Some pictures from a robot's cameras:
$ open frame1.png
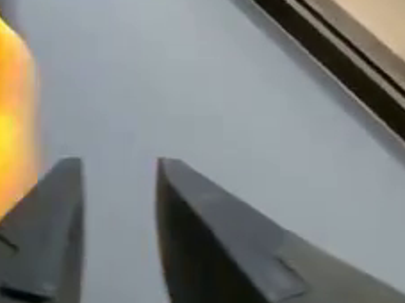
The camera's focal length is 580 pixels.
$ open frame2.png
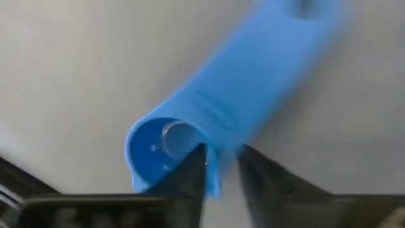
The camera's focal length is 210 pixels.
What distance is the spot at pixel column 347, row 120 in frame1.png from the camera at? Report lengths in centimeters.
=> That's 40.4 centimeters.
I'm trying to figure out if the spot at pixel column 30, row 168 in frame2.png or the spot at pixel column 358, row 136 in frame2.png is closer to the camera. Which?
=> Looks like the spot at pixel column 358, row 136 in frame2.png.
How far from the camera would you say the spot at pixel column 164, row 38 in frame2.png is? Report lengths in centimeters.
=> Its depth is about 10.7 centimeters.
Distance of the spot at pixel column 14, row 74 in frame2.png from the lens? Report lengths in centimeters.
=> Close to 14.4 centimeters.
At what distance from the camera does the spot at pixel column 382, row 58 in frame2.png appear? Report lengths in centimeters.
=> Its depth is about 8.6 centimeters.
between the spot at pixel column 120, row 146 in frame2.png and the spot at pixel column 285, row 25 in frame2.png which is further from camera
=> It would be the spot at pixel column 120, row 146 in frame2.png.
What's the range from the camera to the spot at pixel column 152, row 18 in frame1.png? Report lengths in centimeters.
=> Approximately 39.8 centimeters.
